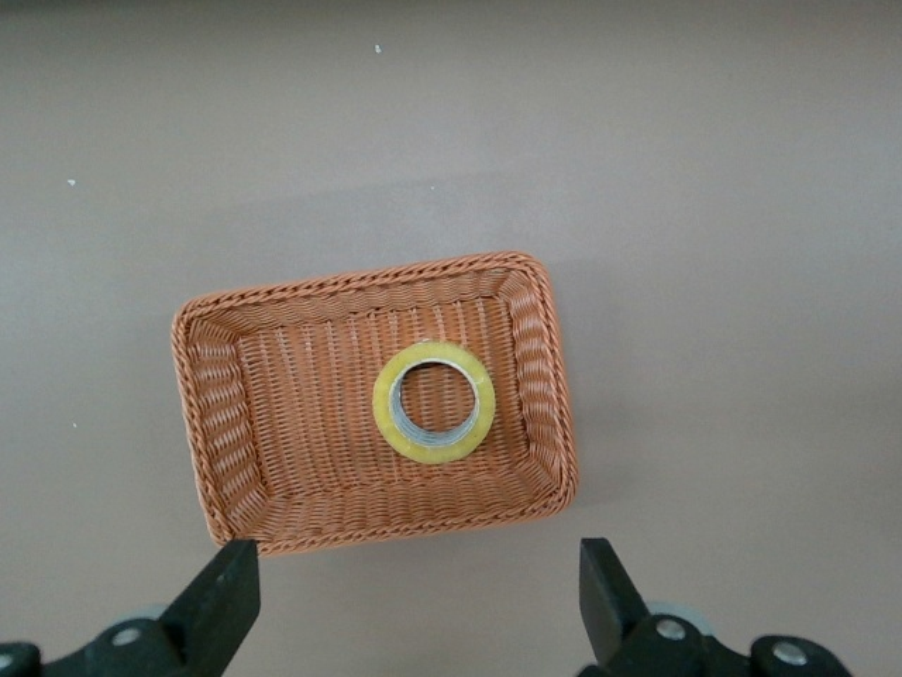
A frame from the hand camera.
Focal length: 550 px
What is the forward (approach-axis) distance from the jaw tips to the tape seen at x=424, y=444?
The tape seen at x=424, y=444: 32.8 centimeters.
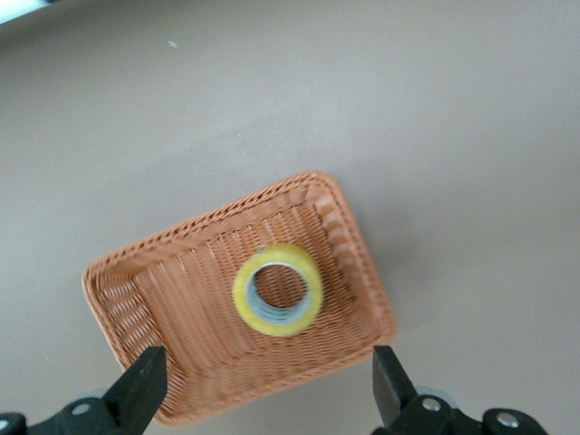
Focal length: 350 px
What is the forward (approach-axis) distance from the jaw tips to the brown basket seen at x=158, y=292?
The brown basket seen at x=158, y=292: 31.9 centimeters.
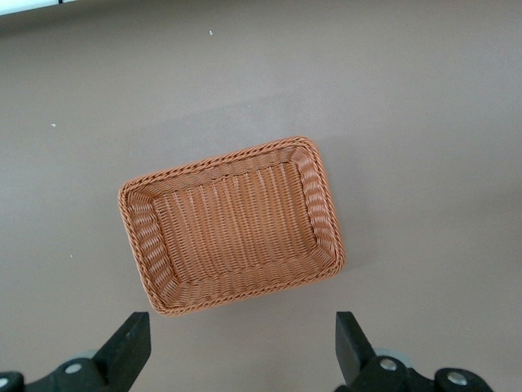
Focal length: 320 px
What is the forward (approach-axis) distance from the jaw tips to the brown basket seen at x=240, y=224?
The brown basket seen at x=240, y=224: 41.6 centimeters.
